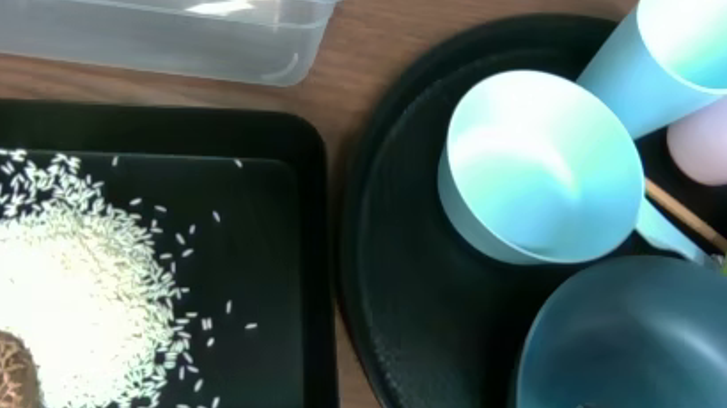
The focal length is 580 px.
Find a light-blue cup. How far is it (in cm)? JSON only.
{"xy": [706, 50], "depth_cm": 34.4}
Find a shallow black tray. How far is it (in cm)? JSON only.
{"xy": [438, 304], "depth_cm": 33.7}
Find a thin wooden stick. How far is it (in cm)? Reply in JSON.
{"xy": [660, 196], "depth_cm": 37.6}
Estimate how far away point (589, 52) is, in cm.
41.1
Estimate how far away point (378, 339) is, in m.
0.32
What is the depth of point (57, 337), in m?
0.30
